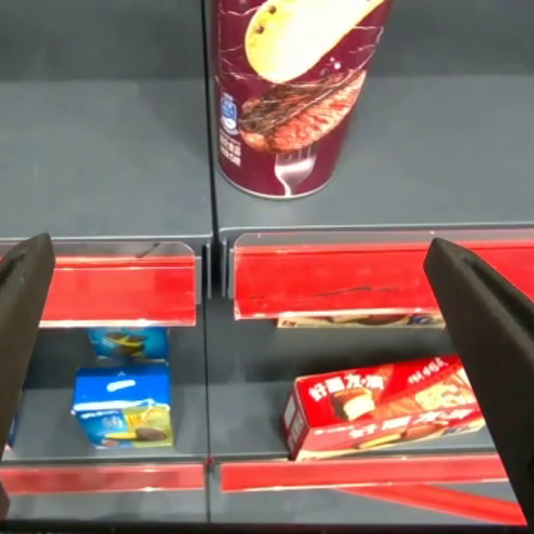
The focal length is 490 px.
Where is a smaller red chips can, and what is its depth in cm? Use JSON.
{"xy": [364, 408], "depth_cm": 49.6}
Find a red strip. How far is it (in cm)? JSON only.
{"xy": [439, 499], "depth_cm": 83.9}
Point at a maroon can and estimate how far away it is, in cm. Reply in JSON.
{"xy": [294, 45], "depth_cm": 19.7}
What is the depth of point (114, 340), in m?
0.597
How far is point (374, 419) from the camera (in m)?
0.497
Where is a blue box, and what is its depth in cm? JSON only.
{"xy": [123, 393], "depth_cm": 48.9}
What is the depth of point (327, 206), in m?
0.255
